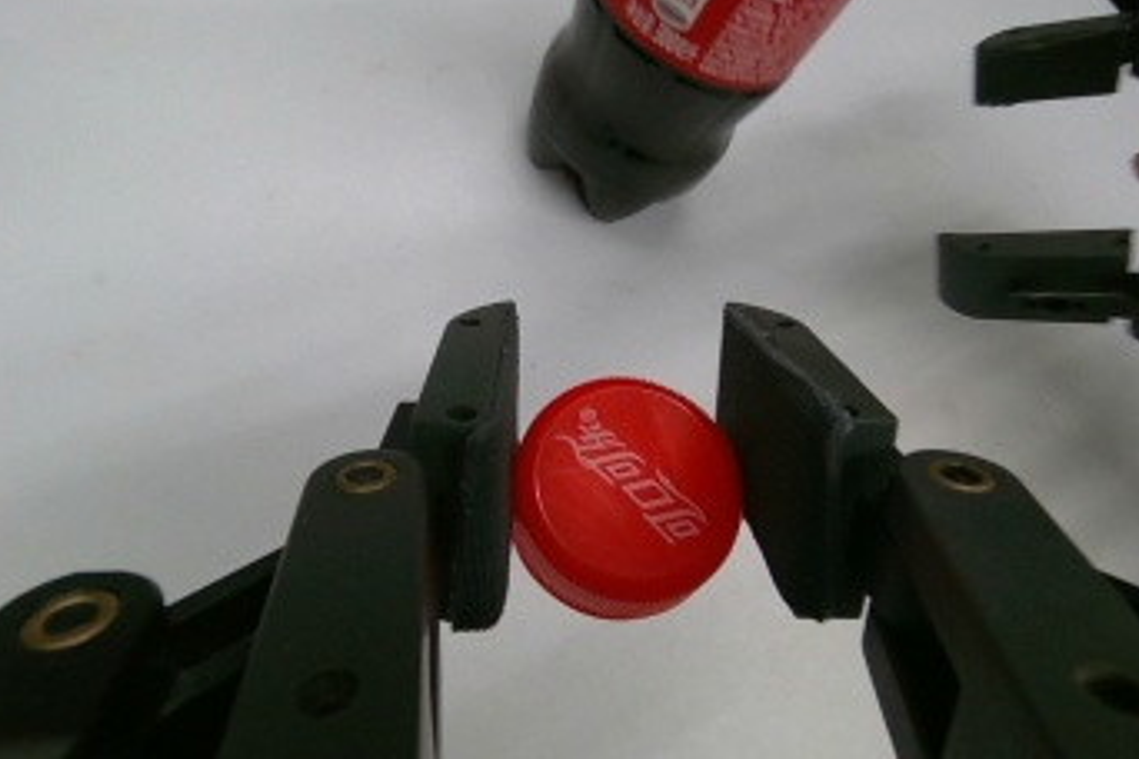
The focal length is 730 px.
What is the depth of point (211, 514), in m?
0.159
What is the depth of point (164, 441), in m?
0.161
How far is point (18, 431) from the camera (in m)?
0.152
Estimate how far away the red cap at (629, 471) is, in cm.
9.3
